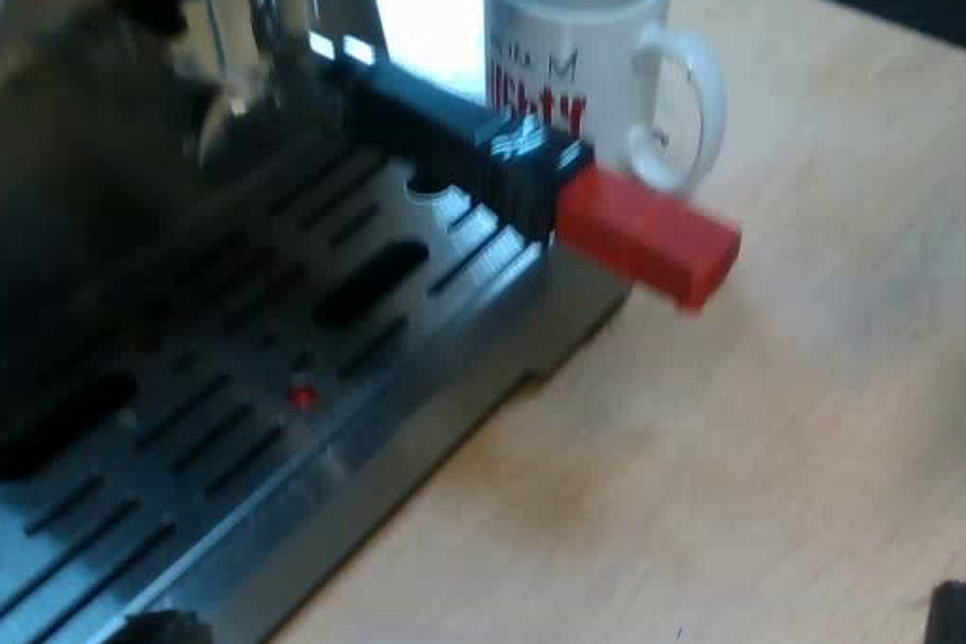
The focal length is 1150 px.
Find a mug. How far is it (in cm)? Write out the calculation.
Pixel: (580, 57)
Endpoints: (485, 68), (718, 68)
Apparent size = 718 - 485 = 233 px
True size ≈ 10.4 cm
Depth = focal length · true size / apparent size = 1150 · 10.4 / 233 = 51.3 cm
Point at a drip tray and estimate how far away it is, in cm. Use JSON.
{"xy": [144, 493], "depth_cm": 35.8}
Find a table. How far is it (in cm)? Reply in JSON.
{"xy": [769, 493], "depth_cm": 43.3}
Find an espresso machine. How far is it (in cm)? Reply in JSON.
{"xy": [50, 190], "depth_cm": 37.9}
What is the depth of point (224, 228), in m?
0.437
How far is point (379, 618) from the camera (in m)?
0.395
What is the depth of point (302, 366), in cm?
39.3
